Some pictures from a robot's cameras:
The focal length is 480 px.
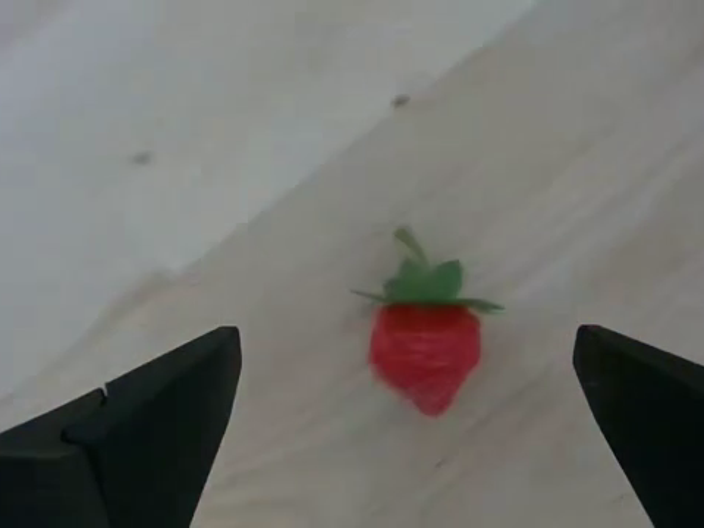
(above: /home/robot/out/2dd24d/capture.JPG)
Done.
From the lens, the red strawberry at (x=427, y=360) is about 12.1 cm away.
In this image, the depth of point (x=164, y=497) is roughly 7.7 cm.
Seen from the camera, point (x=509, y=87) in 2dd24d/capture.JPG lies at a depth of 15.0 cm.
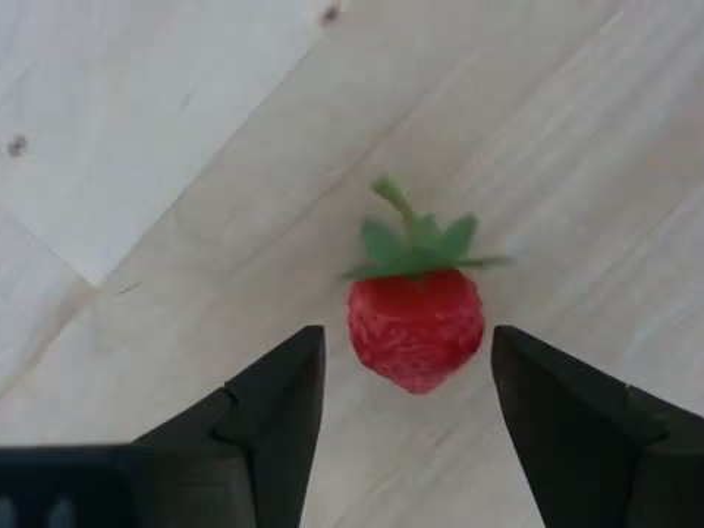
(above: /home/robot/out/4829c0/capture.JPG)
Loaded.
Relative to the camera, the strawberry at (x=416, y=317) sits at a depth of 10.0 cm.
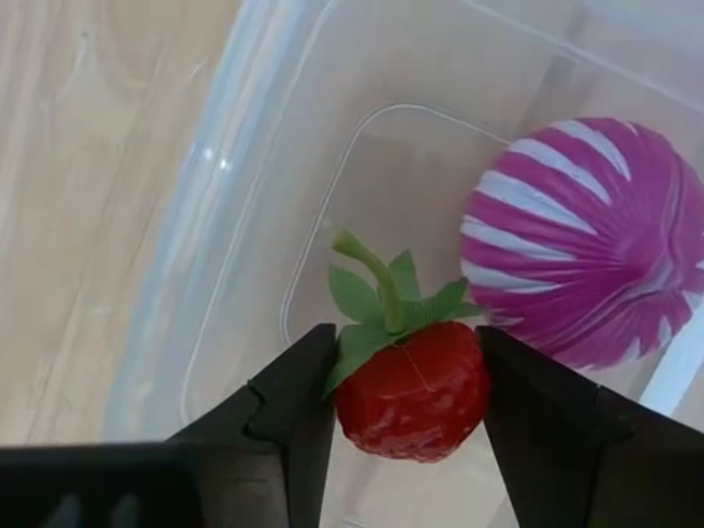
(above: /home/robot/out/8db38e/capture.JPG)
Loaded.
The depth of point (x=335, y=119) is 12.5 cm.
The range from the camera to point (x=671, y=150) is 10.3 cm.
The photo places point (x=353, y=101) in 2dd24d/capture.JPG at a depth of 15.3 cm.
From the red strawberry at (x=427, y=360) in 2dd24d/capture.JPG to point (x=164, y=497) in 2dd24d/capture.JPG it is 6.8 cm.
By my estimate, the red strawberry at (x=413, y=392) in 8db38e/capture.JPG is 8.4 cm from the camera.
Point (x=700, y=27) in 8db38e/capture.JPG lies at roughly 12.1 cm from the camera.
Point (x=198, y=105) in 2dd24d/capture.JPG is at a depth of 15.5 cm.
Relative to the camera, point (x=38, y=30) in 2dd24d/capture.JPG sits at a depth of 16.0 cm.
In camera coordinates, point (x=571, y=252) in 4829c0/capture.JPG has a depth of 12.1 cm.
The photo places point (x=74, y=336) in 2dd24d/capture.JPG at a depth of 15.5 cm.
